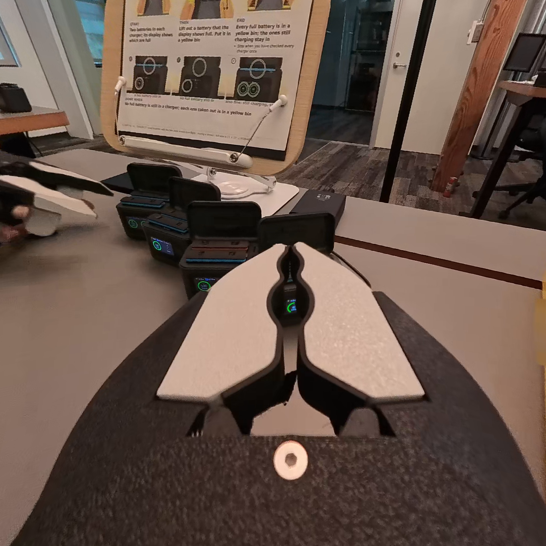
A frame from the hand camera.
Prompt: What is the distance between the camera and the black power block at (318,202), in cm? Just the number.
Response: 43.6

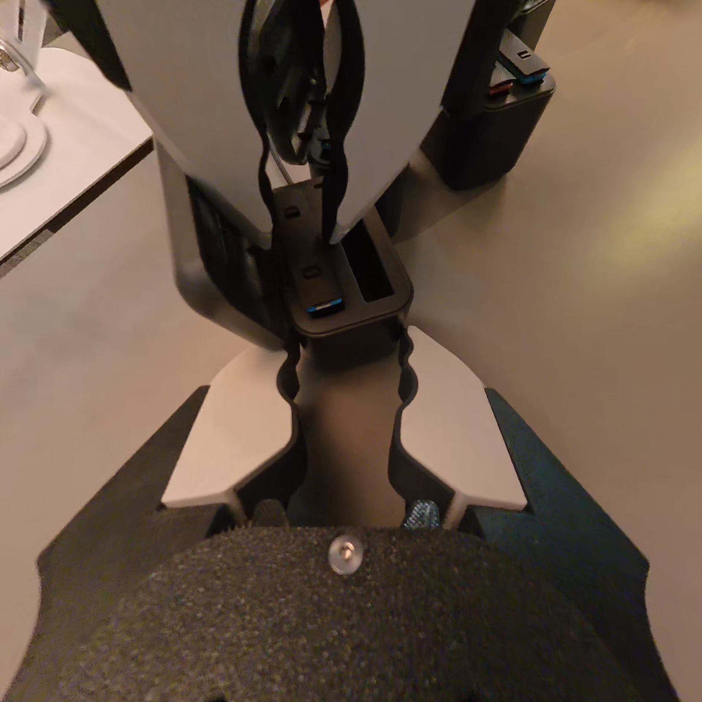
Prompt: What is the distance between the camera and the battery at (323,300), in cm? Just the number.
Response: 10.1

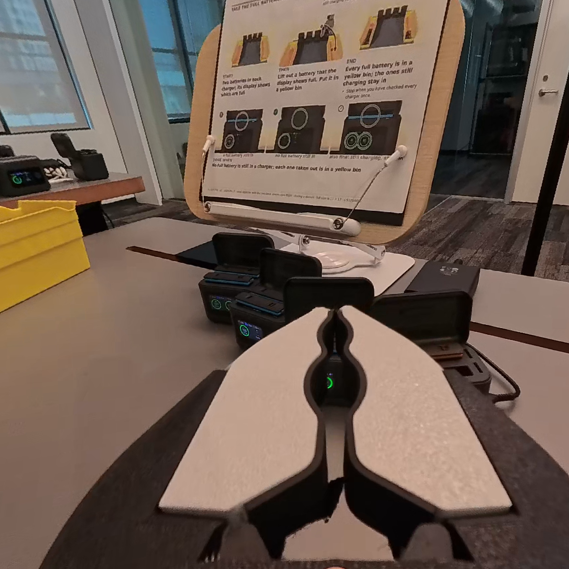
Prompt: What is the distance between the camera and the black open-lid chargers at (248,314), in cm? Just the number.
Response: 35.1

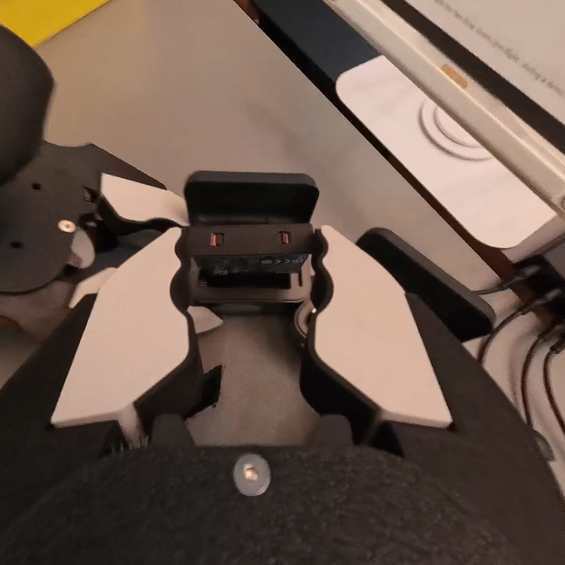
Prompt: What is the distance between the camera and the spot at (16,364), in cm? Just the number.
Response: 20.2

